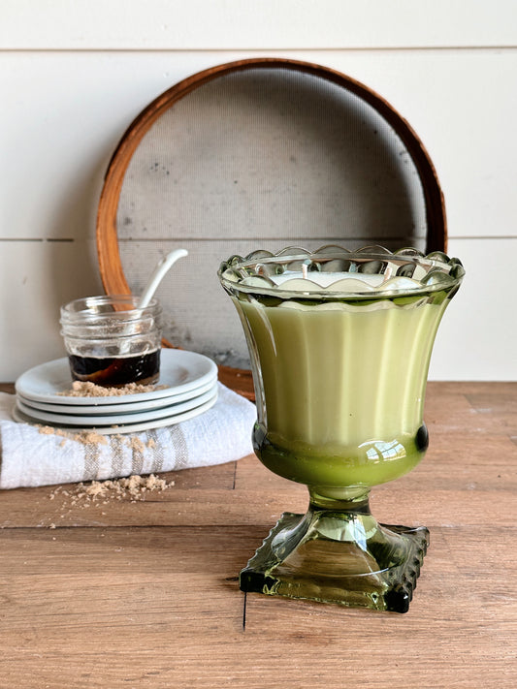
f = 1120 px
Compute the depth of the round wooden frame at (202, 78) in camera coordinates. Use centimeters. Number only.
81.6
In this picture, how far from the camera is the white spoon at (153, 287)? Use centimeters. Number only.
78.8
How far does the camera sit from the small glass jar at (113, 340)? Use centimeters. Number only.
75.6
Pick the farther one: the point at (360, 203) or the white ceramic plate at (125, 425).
point at (360, 203)
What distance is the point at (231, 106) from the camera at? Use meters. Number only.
0.845
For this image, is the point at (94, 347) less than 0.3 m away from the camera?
no
